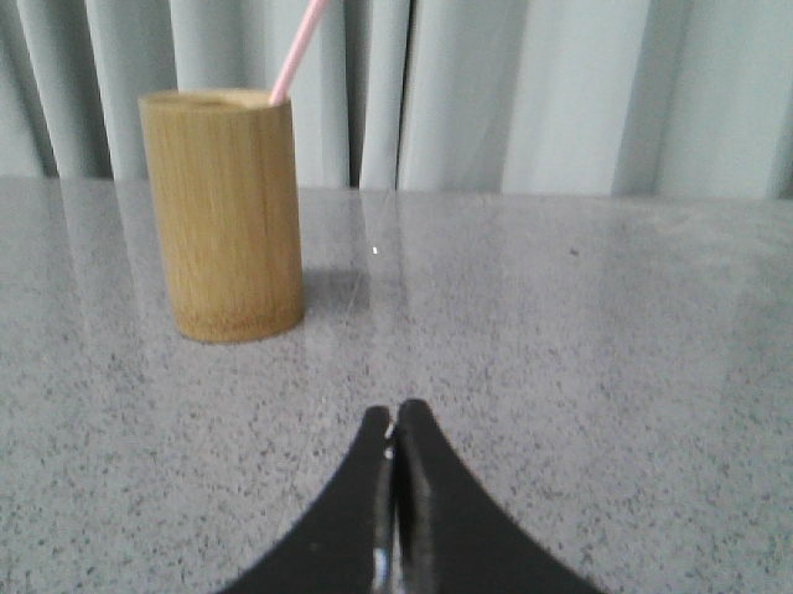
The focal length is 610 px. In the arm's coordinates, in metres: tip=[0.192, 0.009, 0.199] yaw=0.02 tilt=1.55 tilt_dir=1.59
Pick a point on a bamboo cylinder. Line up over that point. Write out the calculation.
Bamboo cylinder: at (218, 145)
Spot straight below the gripper: below the picture
Gap right in the picture ~ -0.089 m
Gap up in the picture ~ 0.209 m
Picture right, in the arm's axes = (cos(yaw), sin(yaw)) = (cos(0.02), sin(0.02)) = (1.000, 0.020)
Picture up, in the arm's axes = (-sin(yaw), cos(yaw)) = (-0.020, 1.000)
Move = gap right * picture right + gap up * picture up = -0.089 * (1.000, 0.020) + 0.209 * (-0.020, 1.000) = (-0.093, 0.207) m
Goal = tip + move = (0.192, 0.009) + (-0.093, 0.207) = (0.099, 0.216) m
Length of the move = sqrt((-0.093)**2 + 0.207**2) = 0.227 m
Already lined up (within 0.02 m)? 0.227 >= 0.02, so no
